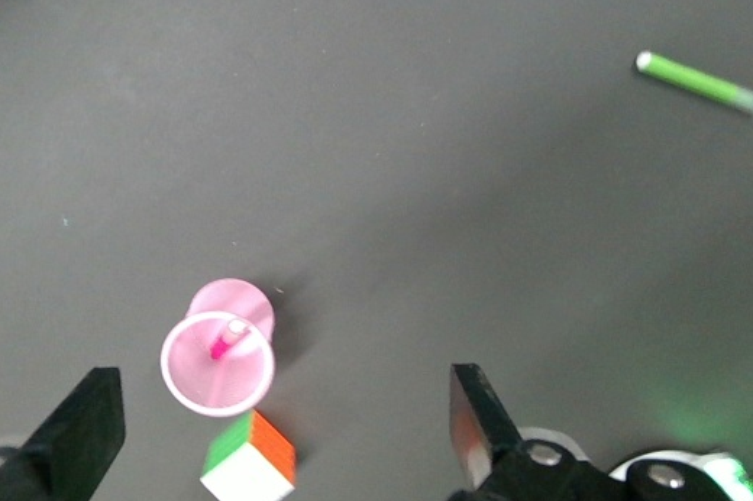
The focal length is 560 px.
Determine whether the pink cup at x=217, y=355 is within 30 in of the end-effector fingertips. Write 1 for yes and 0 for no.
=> 1
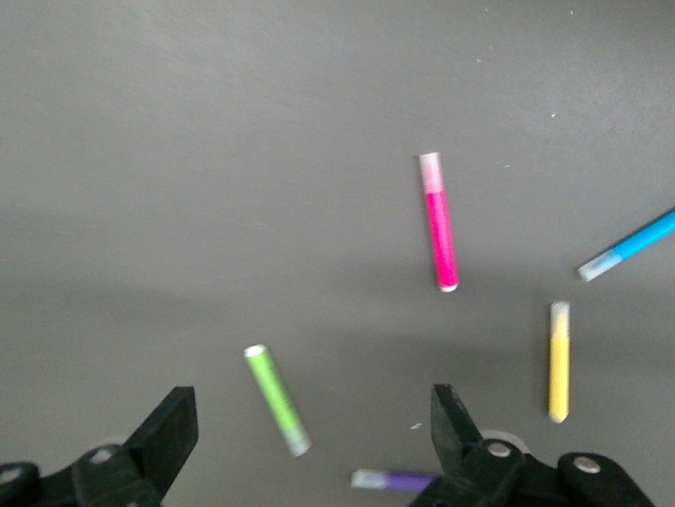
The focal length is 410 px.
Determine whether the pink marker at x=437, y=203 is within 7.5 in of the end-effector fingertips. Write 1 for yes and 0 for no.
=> 0
